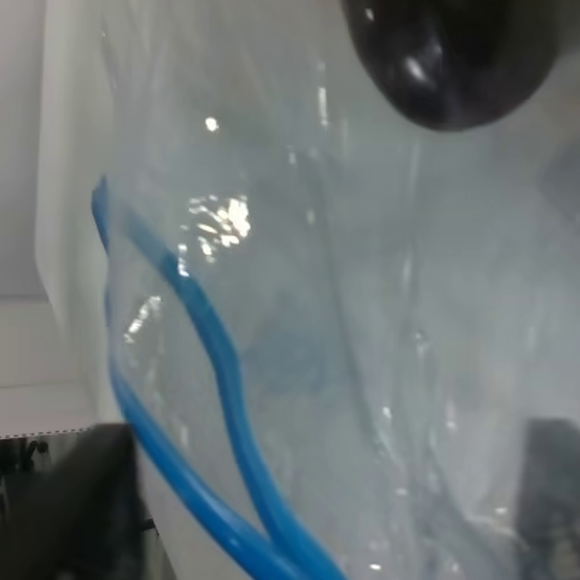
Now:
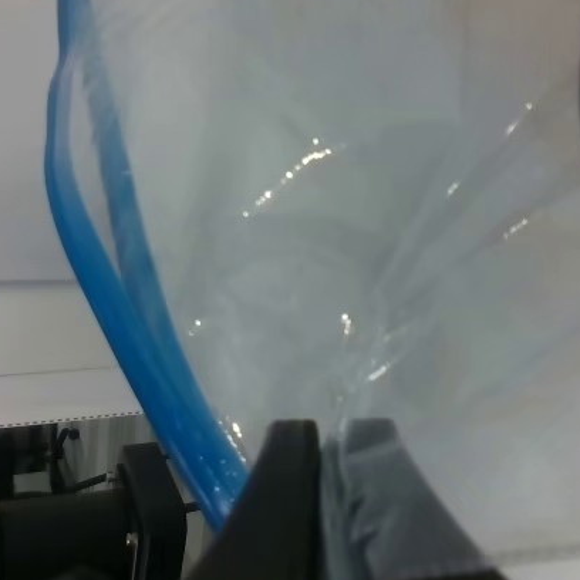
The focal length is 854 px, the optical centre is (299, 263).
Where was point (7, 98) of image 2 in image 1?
out of view
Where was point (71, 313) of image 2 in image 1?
[9, 327]
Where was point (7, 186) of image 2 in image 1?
out of view
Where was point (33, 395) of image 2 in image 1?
out of view
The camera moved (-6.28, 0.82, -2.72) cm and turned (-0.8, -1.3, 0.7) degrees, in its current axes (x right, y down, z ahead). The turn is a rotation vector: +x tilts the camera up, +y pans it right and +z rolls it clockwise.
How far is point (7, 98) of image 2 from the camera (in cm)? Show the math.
Match in image 1: out of view, so can't triangulate
Depth ≈ 84.9 cm
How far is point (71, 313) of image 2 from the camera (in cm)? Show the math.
Match in image 1: (9, 327)
Lens distortion: small
Without the rotation = (9, 327) rotated by (0.8, 1.3, -0.7) degrees = (31, 318)
Shift in x = 31 − 71 = -40 px
Pixels from centre = 31 − 299 = -268 px
Depth = (focal length × move right − pixels from centre × move ahead) ÷ shift = (854 × (-6.28) − (-268) × (-2.72)) ÷ (-40) = (-5363.12 − 728.96) ÷ (-40) = -6092.08 ÷ (-40) = 152.3 cm
